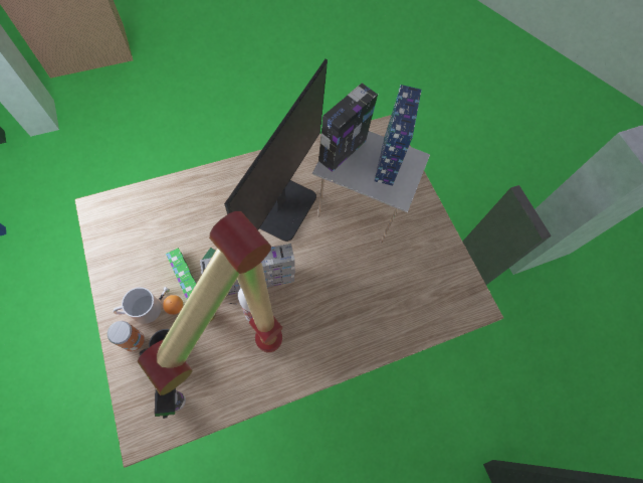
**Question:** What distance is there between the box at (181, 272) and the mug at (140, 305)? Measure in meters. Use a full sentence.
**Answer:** The actual distance between the box at (181, 272) and the mug at (140, 305) is close to 0.16 m.

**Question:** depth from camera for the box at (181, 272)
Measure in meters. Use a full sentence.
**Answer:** From where the picture was taken, the box at (181, 272) is about 1.37 m away.

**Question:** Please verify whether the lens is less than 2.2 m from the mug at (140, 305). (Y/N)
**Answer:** Y

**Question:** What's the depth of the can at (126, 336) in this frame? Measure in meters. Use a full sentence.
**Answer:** Measured from the camera, the can at (126, 336) is 1.19 m away.

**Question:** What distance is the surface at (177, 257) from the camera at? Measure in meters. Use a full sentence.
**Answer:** From where the picture was taken, the surface at (177, 257) is about 1.39 m away.

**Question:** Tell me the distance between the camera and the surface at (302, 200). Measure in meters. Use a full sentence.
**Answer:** The surface at (302, 200) sits 1.53 m from the camera.

